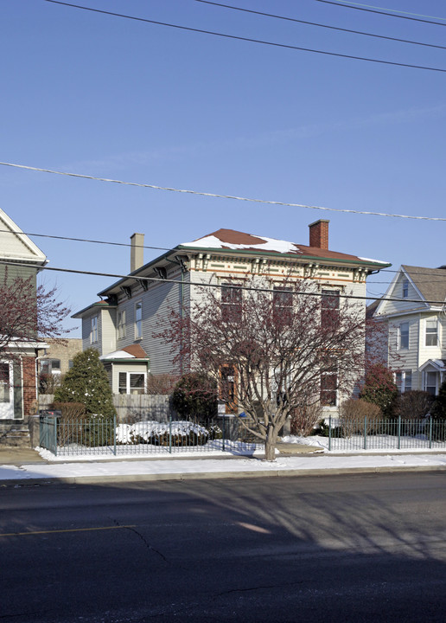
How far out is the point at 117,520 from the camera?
1089 centimetres

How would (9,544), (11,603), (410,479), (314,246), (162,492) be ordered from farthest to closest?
1. (314,246)
2. (410,479)
3. (162,492)
4. (9,544)
5. (11,603)

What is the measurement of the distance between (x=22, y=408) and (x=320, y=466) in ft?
42.6

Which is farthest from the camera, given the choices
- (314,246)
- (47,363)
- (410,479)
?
(47,363)

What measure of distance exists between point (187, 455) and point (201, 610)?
14915mm

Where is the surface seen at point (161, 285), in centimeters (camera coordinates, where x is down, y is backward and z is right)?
(-128, -3216, -310)

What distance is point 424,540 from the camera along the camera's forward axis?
939cm

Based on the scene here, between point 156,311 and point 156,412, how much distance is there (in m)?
7.20

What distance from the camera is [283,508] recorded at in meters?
11.9

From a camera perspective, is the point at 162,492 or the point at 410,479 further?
the point at 410,479

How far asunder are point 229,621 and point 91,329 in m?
37.3

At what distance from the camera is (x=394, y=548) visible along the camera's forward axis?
8.84m

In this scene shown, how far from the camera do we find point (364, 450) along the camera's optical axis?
23.8m

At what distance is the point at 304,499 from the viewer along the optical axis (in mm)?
12945

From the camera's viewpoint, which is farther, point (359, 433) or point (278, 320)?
point (359, 433)

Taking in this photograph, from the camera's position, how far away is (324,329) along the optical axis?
1923 centimetres

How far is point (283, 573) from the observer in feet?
24.7

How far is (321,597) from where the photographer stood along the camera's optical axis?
263 inches

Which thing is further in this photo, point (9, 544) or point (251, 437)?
point (251, 437)

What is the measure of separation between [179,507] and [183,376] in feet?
40.5

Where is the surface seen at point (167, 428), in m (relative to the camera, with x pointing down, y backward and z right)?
(4.24, -23.22, -2.02)

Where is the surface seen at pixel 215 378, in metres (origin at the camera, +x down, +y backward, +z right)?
(2.12, -20.30, -0.23)

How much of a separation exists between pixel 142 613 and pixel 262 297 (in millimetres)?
15595
